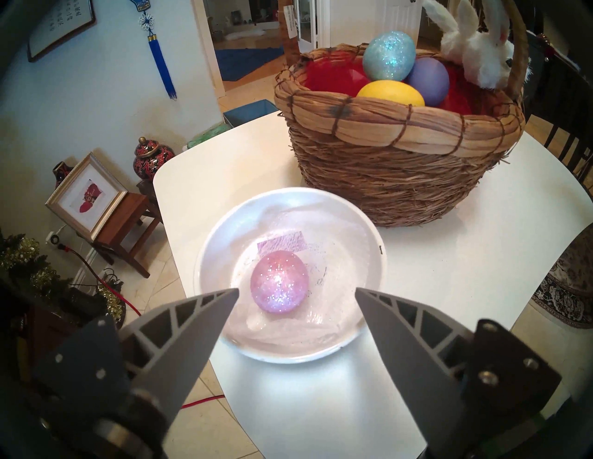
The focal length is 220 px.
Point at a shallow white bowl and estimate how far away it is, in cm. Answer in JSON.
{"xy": [344, 257], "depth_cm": 19.5}
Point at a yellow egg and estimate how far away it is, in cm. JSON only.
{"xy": [388, 90], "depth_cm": 15.3}
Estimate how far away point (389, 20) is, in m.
2.232
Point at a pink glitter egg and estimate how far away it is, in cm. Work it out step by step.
Pixel: (279, 278)
Edges: (278, 313), (281, 250)
Apparent size = √((281 − 278)² + (313 − 250)²) = 63 px
Actual size ≈ 4.4 cm
Depth = focal length × actual size / apparent size = 220 × 4.4 / 63 = 15.4 cm
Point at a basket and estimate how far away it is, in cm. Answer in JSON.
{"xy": [404, 163], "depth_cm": 15.4}
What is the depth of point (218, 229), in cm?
18.1
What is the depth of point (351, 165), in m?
0.174
